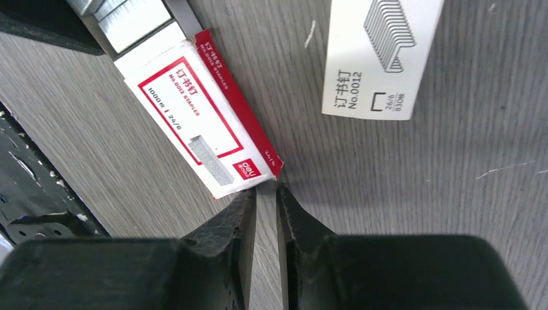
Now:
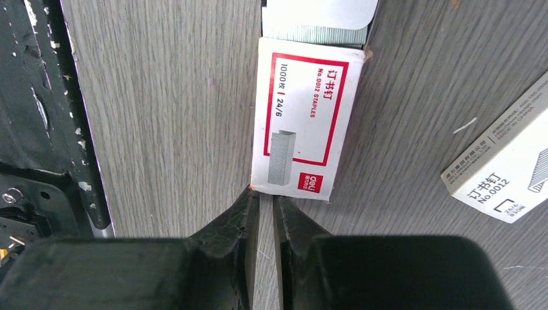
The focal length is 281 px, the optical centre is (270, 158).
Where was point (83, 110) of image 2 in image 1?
[44, 156]
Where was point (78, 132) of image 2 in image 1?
[52, 174]
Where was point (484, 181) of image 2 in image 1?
[338, 83]
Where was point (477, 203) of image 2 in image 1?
[350, 110]
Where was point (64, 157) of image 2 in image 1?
[57, 198]
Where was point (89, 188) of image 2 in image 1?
[85, 218]
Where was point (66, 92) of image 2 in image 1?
[27, 146]
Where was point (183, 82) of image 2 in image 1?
[82, 104]
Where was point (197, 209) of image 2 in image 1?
[161, 210]
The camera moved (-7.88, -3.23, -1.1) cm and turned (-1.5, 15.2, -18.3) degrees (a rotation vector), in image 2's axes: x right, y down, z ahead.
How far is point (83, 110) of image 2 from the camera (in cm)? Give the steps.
Same point in image 1: (44, 156)
Lens distortion: small
With the camera's turn undone = (44, 156) rotated by (1.5, -15.2, 18.3) degrees = (-98, 39)
Disparity in x = -98 - 83 = -181 px
Pixels from centre = -98 - 270 = -368 px
Depth = (focal length * move right - pixels from centre * move ahead) / disparity = (281 * (-7.88) - (-368) * (-1.1)) / (-181) = (-2214.28 - 404.8) / (-181) = -2619.08 / (-181) = 14.5 cm
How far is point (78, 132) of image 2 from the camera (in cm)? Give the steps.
Same point in image 1: (52, 174)
Lens distortion: small
With the camera's turn undone = (52, 174) rotated by (1.5, -15.2, 18.3) degrees = (-92, 65)
Disparity in x = -92 - 78 = -170 px
Pixels from centre = -92 - 270 = -362 px
Depth = (focal length * move right - pixels from centre * move ahead) / disparity = (281 * (-7.88) - (-362) * (-1.1)) / (-170) = (-2214.28 - 398.2) / (-170) = -2612.48 / (-170) = 15.4 cm
